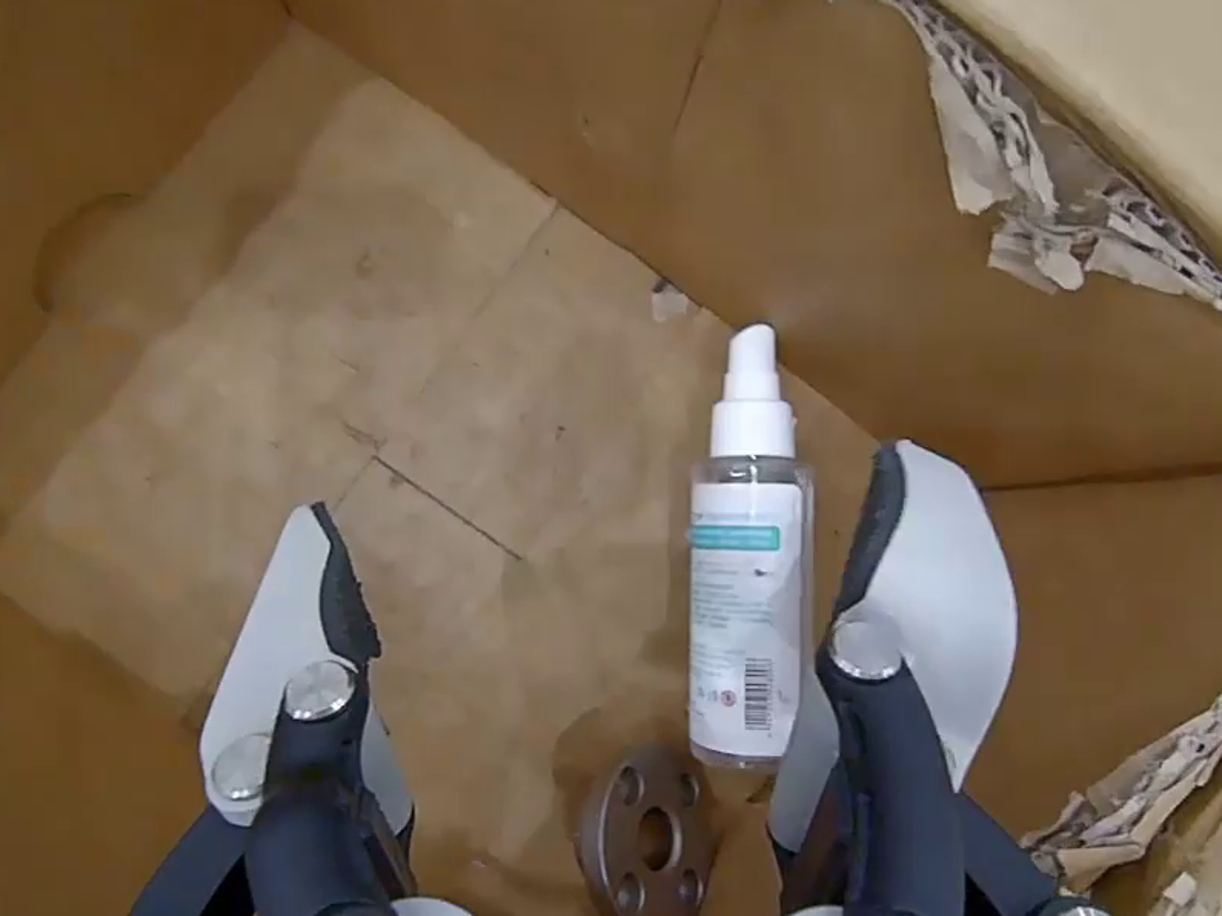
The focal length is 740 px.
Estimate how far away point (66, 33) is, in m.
0.20
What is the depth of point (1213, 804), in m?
0.12
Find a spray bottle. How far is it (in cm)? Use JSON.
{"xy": [749, 610], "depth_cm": 22.0}
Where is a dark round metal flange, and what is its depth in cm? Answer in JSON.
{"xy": [643, 838], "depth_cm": 23.5}
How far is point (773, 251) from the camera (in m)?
0.20
